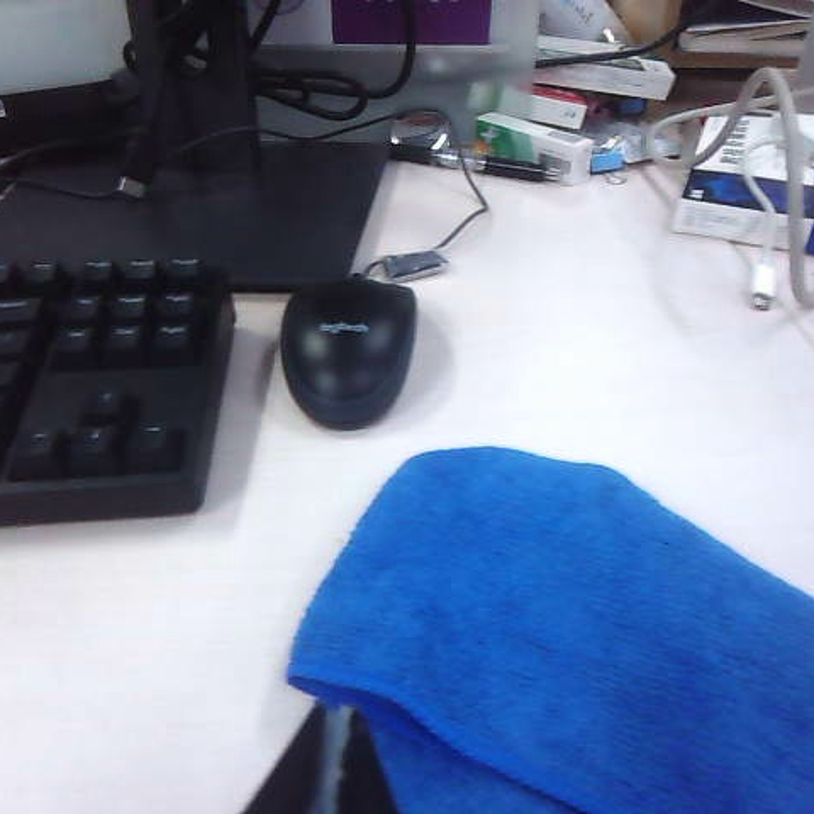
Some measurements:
Q1. Is the rag located at the right of the gripper, in this picture?
(1) Yes
(2) No
A1. (1) Yes

Q2. Does the direction the gripper faces take it within 2.6cm of the black mouse?
(1) No
(2) Yes
A2. (1) No

Q3. What is the projected distance from the fingertips to the black mouse along the approach direction?
(1) 35.0cm
(2) 22.6cm
A3. (2) 22.6cm

